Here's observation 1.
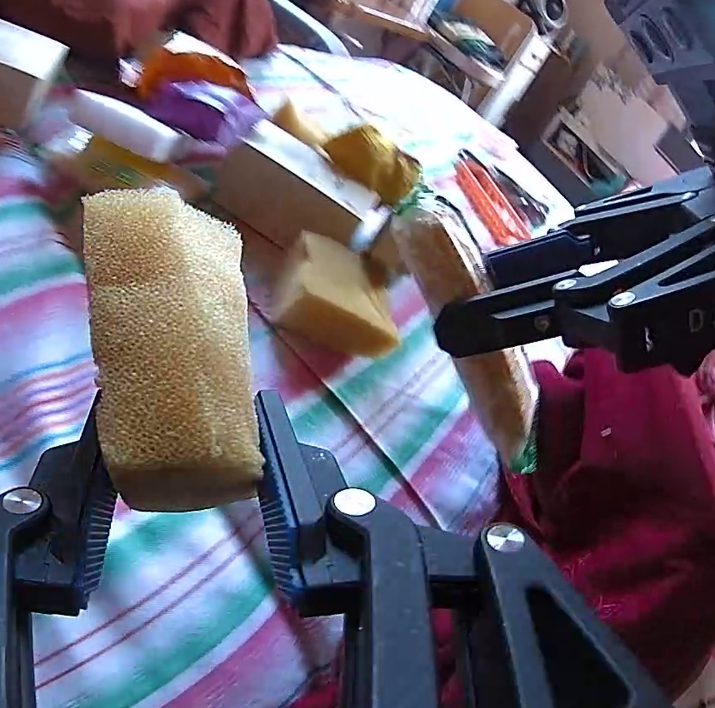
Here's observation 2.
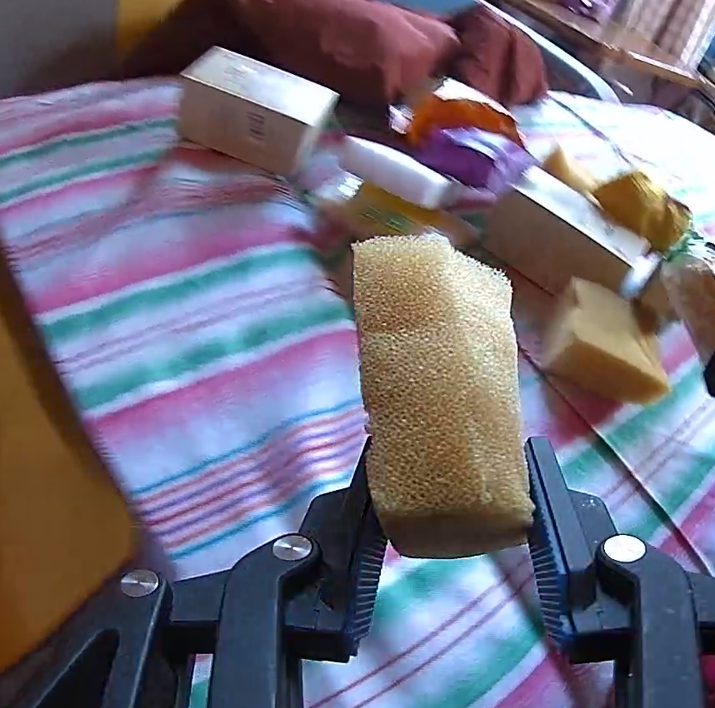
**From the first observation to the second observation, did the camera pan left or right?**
left

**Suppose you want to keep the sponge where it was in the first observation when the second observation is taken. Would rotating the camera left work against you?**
yes

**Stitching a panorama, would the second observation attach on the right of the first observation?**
no

